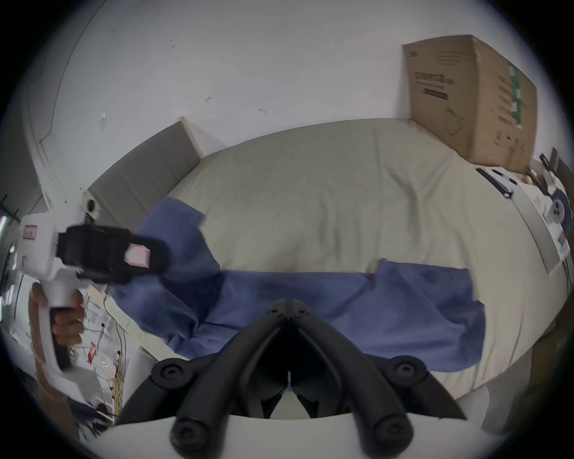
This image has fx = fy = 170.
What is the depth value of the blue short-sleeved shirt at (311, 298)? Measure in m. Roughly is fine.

Approximately 0.23 meters

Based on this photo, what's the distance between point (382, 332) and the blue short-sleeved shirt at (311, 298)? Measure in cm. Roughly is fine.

Approximately 11 centimeters

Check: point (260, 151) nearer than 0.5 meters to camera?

No

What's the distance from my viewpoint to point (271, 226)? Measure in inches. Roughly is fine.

Approximately 15 inches

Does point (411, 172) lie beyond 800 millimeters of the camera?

No

